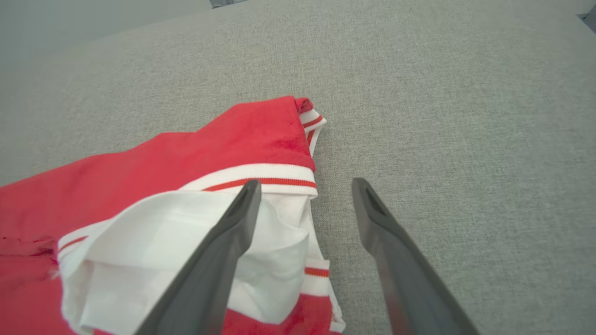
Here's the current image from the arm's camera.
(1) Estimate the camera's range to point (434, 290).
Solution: roughly 5.8 cm
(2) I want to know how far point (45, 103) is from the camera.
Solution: roughly 27.9 cm
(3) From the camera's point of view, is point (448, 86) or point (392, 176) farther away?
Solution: point (448, 86)
